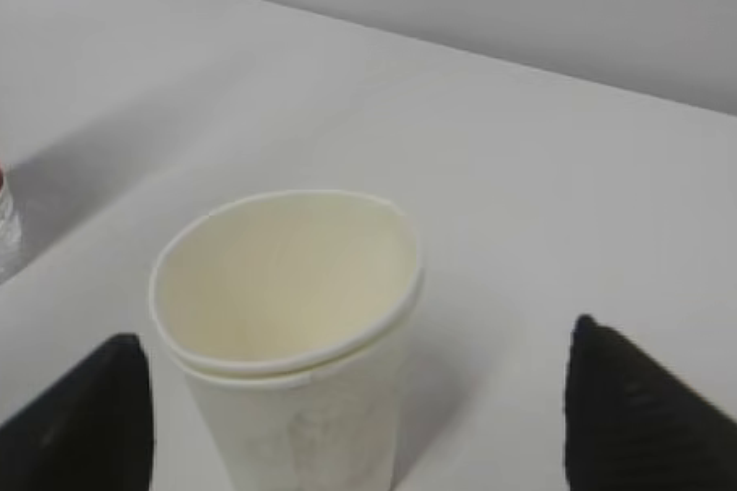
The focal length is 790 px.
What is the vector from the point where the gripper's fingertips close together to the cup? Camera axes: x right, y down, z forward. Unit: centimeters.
-2.6, 0.2, 13.6
